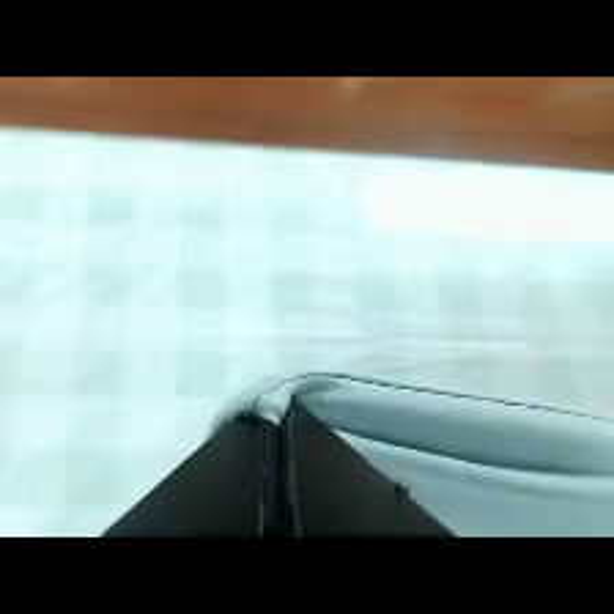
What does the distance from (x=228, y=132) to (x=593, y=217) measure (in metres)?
0.367

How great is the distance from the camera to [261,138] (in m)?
0.619

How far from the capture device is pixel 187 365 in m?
0.516

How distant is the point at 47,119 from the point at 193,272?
197 mm

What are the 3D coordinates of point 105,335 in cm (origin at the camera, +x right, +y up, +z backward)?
(-14.0, -1.4, -51.2)

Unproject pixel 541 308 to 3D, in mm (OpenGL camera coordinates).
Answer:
(234, 9, -603)

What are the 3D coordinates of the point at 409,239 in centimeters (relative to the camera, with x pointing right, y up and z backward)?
(11.3, 7.1, -60.2)

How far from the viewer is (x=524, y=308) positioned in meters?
0.599

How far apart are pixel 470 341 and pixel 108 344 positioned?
1.000 ft

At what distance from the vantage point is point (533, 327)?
1.944 ft

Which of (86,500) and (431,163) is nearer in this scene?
(86,500)

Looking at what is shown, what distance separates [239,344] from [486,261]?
246 millimetres

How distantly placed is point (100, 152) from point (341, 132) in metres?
0.226

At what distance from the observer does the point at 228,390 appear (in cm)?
51.4

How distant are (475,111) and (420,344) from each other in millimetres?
247

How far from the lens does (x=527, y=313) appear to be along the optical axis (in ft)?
1.962

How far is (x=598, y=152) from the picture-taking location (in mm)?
670

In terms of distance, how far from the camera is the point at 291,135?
2.052 ft

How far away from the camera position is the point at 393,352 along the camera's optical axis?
55.6 centimetres

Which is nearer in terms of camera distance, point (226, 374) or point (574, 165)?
point (226, 374)

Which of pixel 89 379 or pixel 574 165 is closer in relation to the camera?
pixel 89 379
